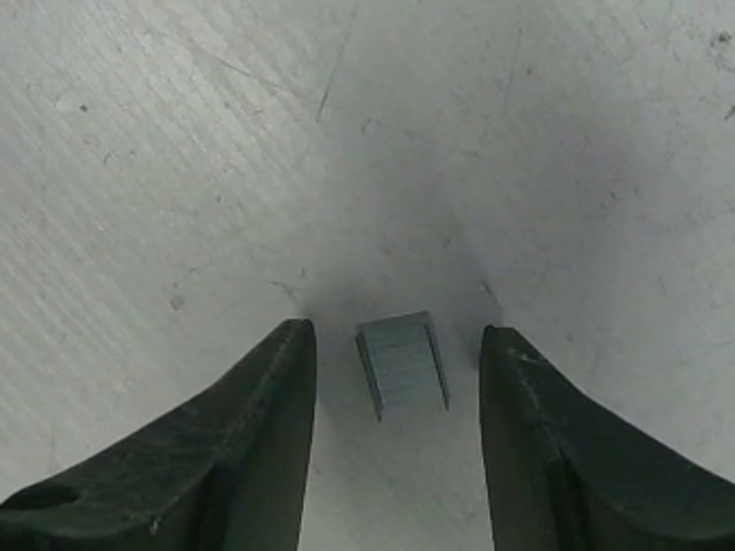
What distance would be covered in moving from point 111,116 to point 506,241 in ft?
0.226

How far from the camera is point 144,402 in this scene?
0.530 feet

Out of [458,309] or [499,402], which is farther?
[458,309]

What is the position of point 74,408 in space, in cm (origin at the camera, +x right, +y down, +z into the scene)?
(-5.5, 2.5, 16.4)

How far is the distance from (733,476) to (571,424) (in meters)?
0.075

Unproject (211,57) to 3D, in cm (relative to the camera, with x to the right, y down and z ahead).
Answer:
(-2.5, -3.5, 13.7)

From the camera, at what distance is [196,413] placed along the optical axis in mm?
103

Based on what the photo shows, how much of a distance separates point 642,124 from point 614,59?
0.012 m

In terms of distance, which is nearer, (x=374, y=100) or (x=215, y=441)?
(x=215, y=441)

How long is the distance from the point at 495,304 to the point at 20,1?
0.303ft

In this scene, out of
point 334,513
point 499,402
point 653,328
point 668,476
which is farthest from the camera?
point 334,513

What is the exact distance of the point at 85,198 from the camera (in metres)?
0.148

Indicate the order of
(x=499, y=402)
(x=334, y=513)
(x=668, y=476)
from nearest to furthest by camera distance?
(x=668, y=476), (x=499, y=402), (x=334, y=513)

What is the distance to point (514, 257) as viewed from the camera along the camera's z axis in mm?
144

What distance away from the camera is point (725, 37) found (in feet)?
0.418

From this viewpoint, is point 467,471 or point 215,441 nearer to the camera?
point 215,441

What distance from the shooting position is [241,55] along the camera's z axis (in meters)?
0.136

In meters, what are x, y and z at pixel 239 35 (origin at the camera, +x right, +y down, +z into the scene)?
(-0.020, -0.038, 0.135)

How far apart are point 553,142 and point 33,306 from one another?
0.316 feet

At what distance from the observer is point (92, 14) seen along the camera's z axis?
0.447ft

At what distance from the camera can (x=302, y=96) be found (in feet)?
0.452

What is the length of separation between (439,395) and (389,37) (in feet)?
0.208

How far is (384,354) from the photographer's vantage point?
152 mm
